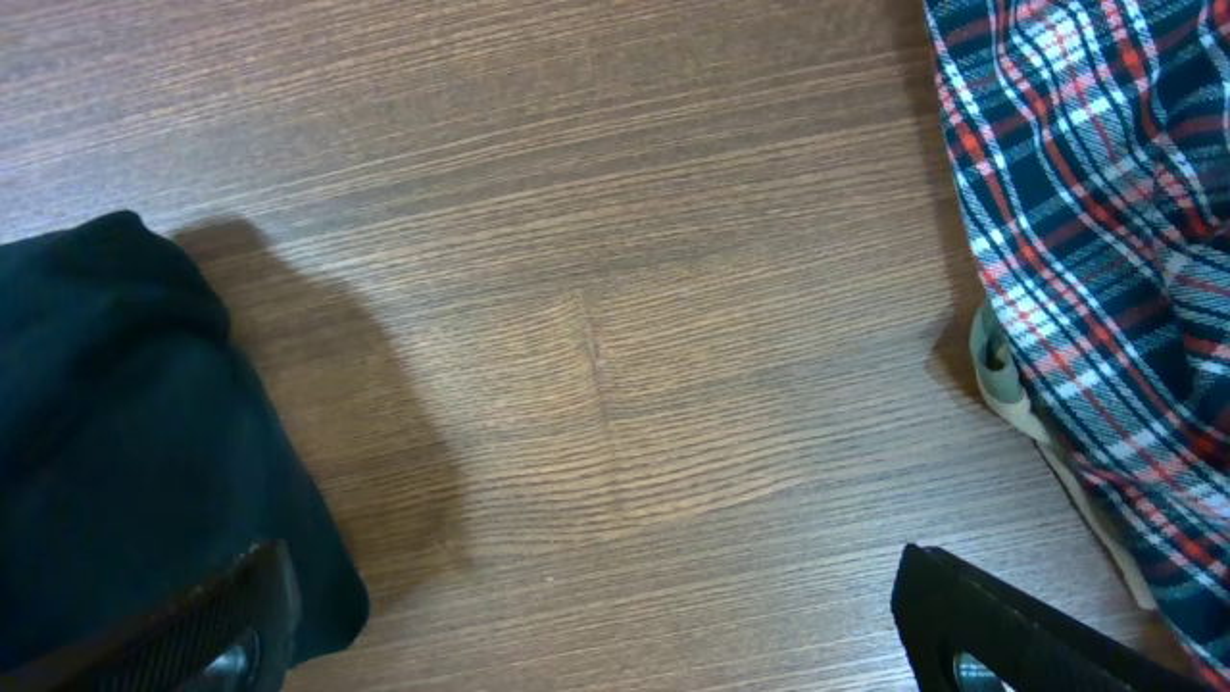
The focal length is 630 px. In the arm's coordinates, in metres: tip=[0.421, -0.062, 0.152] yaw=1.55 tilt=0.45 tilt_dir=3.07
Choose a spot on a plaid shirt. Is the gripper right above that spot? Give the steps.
Plaid shirt: pixel (1082, 85)
Going straight down, the gripper lands at: (601, 439)
Error right in the image ≈ 0.189 m
Error up in the image ≈ 0.141 m
Image right, in the arm's axes = (cos(yaw), sin(yaw)) = (cos(1.55), sin(1.55)) = (0.021, 1.000)
Image up, in the arm's axes = (-sin(yaw), cos(yaw)) = (-1.000, 0.021)
Move = error right × image right + error up × image up = 0.189 × (0.021, 1.000) + 0.141 × (-1.000, 0.021) = (-0.137, 0.192) m
Target = tip + move = (0.421, -0.062) + (-0.137, 0.192) = (0.284, 0.130) m
Length of the move = √((-0.137)² + 0.192²) = 0.236 m
Lined up (within 0.02 m)? 0.236 ≥ 0.02, so no
